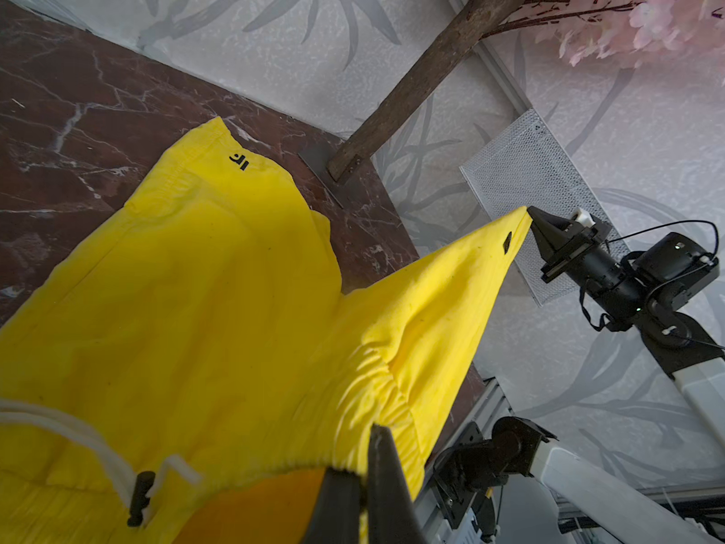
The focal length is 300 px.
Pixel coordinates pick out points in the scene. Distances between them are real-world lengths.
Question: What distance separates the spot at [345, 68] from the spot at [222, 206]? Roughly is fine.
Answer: 19 inches.

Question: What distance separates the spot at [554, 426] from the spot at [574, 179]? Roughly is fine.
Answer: 21 inches.

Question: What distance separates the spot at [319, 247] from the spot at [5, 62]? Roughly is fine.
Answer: 16 inches.

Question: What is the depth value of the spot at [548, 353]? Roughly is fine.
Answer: 28 inches.

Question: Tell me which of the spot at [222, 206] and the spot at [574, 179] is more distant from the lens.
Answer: The spot at [574, 179].

